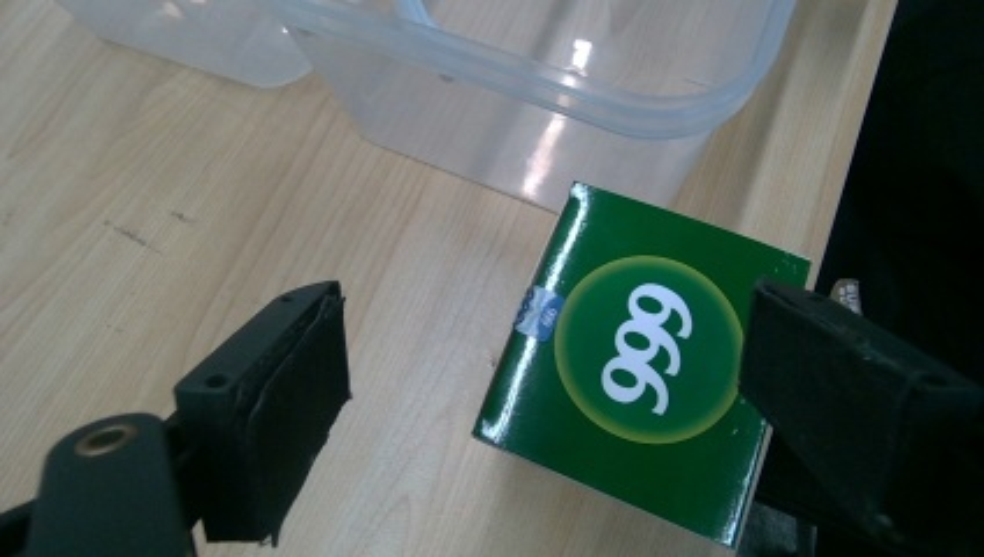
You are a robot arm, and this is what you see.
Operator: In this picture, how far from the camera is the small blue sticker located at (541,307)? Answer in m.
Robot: 0.152 m.
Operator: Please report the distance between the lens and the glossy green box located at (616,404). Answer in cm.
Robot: 14.2 cm.
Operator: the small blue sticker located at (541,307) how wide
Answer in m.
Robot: 0.011 m.
